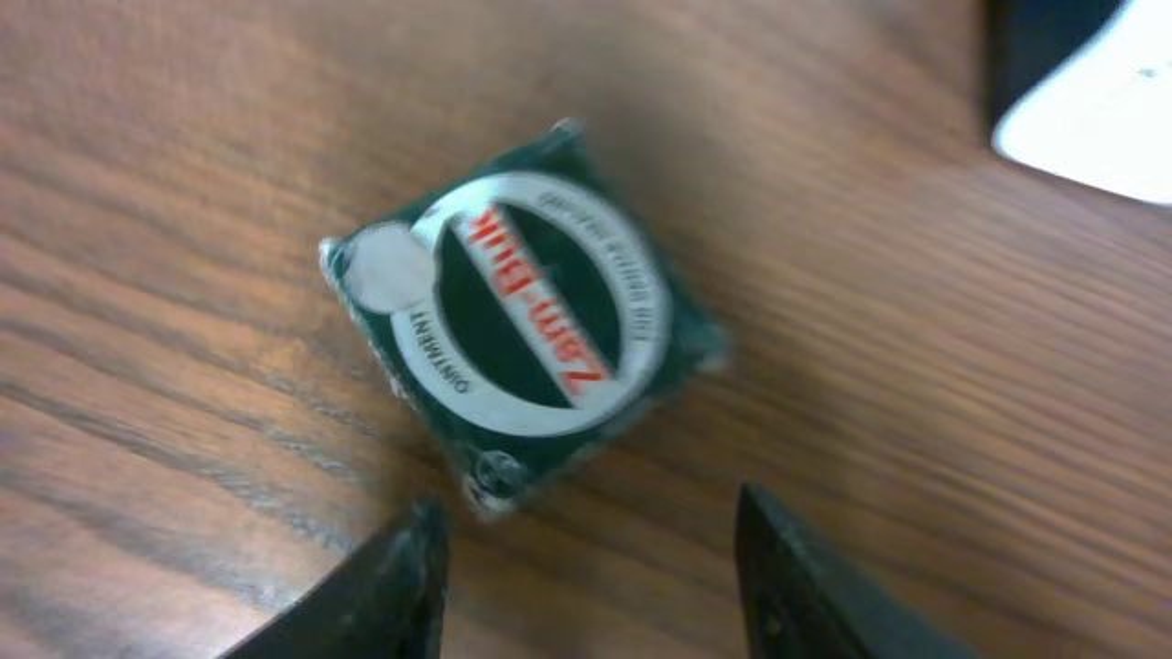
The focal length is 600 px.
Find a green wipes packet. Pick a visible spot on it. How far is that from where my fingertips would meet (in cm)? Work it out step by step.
Where the fingertips would meet: pixel (579, 544), depth ≈ 9.5 cm
Green wipes packet: pixel (526, 313), depth ≈ 11.7 cm
Forward = object depth - fingertip depth = 11.7 - 9.5 = 2.2 cm
Right of the fingertips ≈ -1.0 cm
Down from the fingertips ≈ -3.7 cm
Distance = √(forward² + right² + down²) = √(2.2² + (-1.0)² + (-3.7)²) = 4.4 cm
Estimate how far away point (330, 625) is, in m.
0.060
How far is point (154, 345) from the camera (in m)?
0.123
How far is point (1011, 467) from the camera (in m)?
0.162
